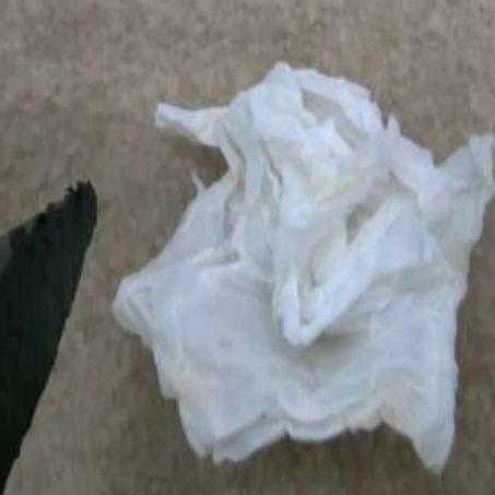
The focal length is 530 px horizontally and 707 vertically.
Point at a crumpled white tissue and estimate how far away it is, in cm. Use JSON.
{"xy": [309, 272], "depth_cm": 13.3}
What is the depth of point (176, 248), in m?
0.15
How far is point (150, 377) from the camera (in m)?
0.15
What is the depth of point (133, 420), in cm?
14.9
